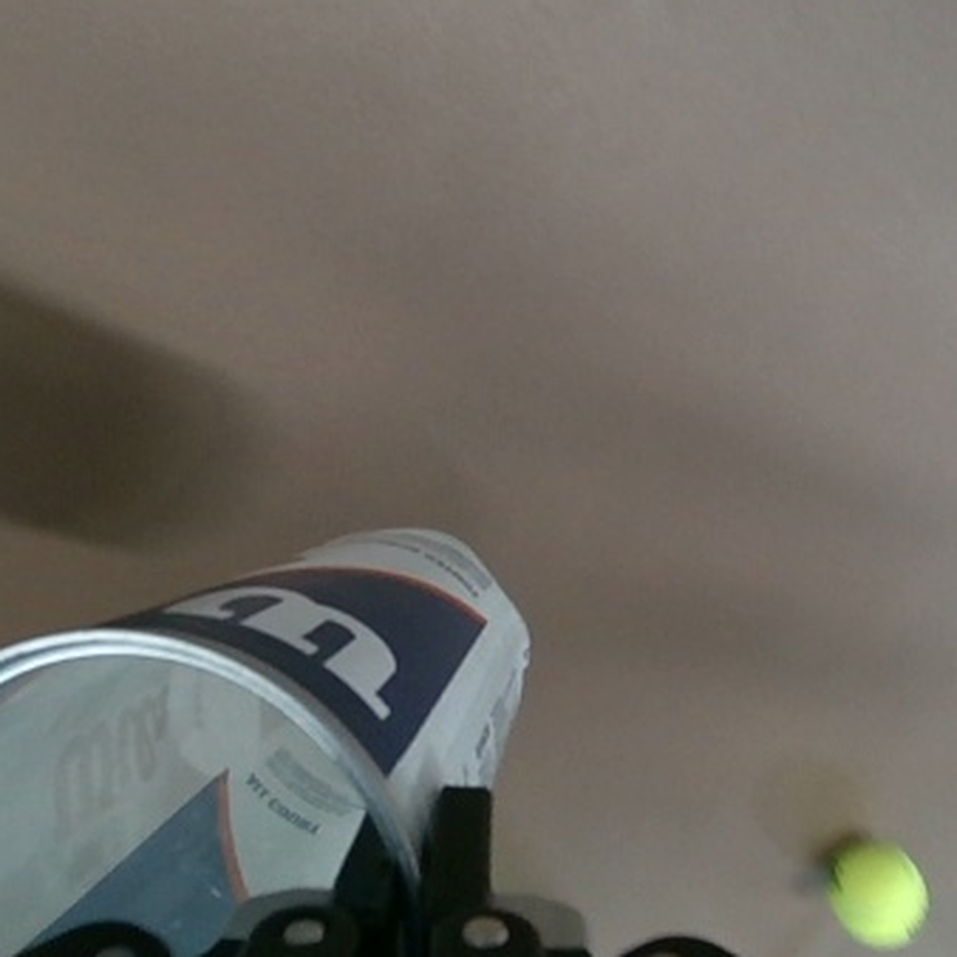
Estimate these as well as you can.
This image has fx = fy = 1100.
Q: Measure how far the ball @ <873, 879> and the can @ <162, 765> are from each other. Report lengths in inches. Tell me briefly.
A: Roughly 26.5 inches in a straight line.
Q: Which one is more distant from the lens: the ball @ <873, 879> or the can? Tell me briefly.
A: Looks like the ball.
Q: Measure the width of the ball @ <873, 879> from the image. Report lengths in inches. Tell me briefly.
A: 2.6 inches
